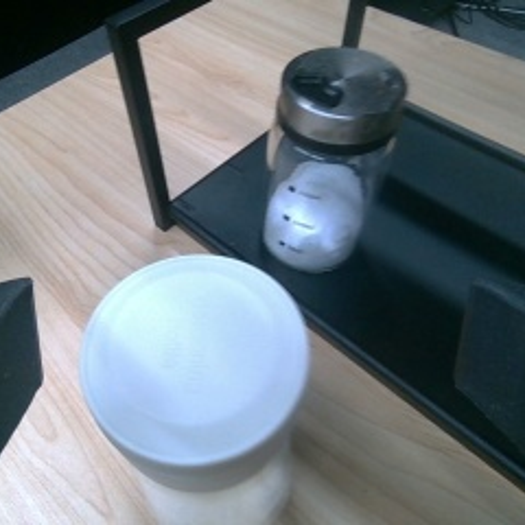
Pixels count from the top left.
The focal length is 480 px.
> If the white lid and the jar were packed into a tray keeping their left-to-right order from the photo, which end would the jar go in, left or right?
1) right
2) left
1)
> If motion from the jar's position to the white lid's position continued one more equal step, would it end up to the right or left of the white lid?
1) right
2) left
2)
> If both were identical tools, which would look smaller to this wrist camera, the white lid or the jar?
1) the jar
2) the white lid
1)
> If the white lid were put where the jar is and the jar where the white lid is, would the jar be moving away from the camera?
1) yes
2) no
2)
